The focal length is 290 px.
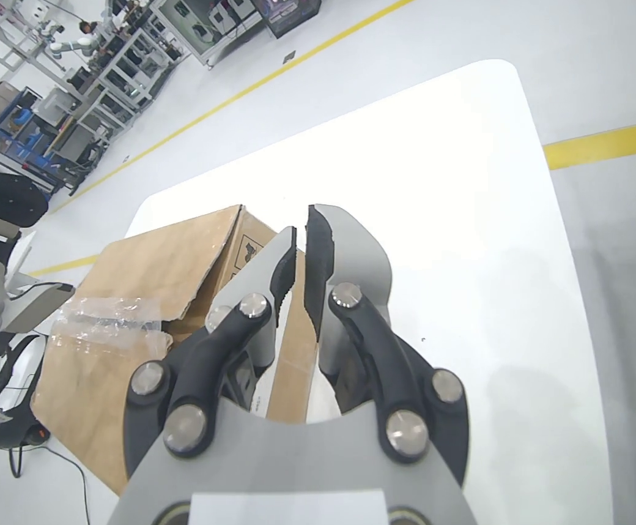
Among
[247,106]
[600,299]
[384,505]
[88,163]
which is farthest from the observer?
[88,163]

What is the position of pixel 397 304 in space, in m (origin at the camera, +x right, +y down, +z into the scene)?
(0.083, 0.045, 0.325)

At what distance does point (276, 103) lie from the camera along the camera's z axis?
1.966 meters

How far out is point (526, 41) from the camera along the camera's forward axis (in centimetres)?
106.6

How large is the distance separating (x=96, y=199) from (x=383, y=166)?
427.9cm

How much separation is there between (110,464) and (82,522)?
1.818 m

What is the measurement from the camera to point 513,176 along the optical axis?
30.2 cm

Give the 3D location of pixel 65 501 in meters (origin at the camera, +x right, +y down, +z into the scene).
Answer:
(-1.302, 1.249, 1.448)

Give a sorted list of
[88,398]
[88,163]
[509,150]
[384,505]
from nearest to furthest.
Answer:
[384,505]
[88,398]
[509,150]
[88,163]

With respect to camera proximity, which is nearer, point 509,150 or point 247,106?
point 509,150

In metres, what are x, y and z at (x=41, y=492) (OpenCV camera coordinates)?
(-1.583, 1.338, 1.583)

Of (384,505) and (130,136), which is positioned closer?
(384,505)

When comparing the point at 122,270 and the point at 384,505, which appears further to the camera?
the point at 122,270

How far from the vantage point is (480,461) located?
239 millimetres

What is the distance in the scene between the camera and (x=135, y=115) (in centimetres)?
435.3

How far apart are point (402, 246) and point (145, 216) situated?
0.785 meters

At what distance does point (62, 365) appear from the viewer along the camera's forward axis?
0.339 meters

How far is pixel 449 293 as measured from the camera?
30.0cm

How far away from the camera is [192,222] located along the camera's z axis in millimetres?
305

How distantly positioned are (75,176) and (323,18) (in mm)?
4574

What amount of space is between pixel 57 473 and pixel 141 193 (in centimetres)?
219.0

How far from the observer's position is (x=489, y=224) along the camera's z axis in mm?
300

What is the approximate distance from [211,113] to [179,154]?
49.0 centimetres
